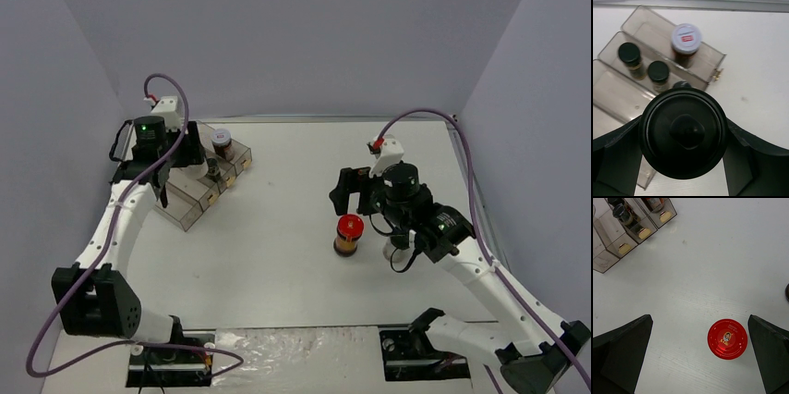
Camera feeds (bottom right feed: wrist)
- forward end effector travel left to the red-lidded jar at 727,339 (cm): 4
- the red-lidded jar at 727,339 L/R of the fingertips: right
